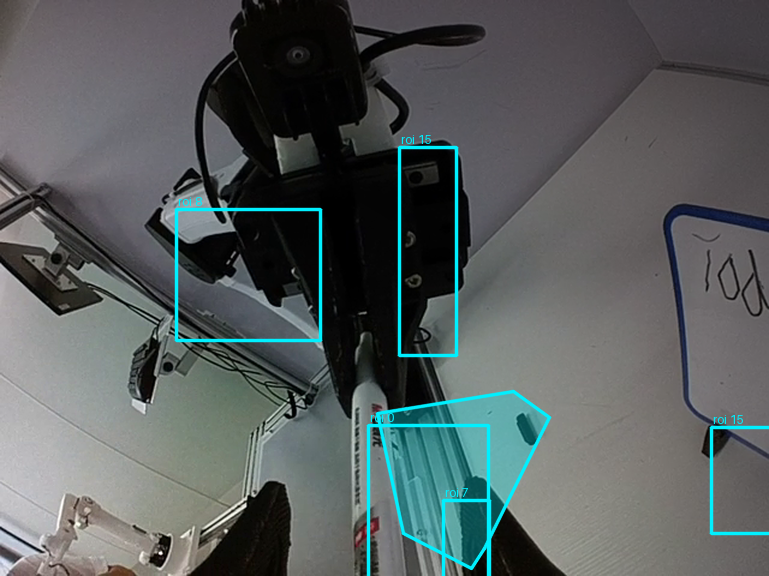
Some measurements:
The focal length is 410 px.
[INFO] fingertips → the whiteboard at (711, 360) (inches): 11.2
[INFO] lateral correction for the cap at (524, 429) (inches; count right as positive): +6.9
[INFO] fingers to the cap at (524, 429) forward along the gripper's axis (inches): 10.5
